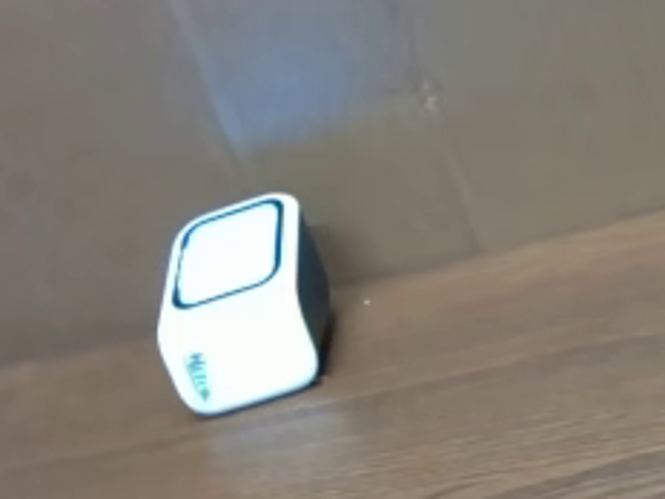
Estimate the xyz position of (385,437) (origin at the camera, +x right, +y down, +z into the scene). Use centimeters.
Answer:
(2.9, 9.8, 48.5)

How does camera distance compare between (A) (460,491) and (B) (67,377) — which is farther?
(B) (67,377)

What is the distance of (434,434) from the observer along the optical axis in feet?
1.54

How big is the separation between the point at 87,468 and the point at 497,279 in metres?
0.28

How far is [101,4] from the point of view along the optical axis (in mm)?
662

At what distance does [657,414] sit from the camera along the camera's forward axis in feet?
1.33

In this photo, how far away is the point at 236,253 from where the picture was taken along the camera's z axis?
60.2 cm

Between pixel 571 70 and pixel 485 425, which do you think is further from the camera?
pixel 571 70

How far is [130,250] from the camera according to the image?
75.3 centimetres

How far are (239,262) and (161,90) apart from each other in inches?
6.11

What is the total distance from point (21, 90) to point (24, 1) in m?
0.07

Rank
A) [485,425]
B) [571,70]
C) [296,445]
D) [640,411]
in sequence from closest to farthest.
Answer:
[640,411] → [485,425] → [296,445] → [571,70]

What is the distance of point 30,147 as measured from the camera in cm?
73.6

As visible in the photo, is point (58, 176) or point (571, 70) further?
point (58, 176)

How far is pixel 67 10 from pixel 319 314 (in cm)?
27.1

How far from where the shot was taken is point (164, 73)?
671 millimetres

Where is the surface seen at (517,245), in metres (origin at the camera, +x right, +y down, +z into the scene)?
(0.131, -0.003, 0.642)

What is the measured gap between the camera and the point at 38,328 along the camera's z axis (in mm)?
820

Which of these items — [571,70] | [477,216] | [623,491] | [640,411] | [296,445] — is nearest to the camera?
[623,491]

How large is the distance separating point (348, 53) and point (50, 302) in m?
0.34

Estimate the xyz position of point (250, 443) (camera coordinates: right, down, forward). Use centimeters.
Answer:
(-4.4, 11.0, 54.2)

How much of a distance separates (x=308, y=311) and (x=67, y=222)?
0.861 ft

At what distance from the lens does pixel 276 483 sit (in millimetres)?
489
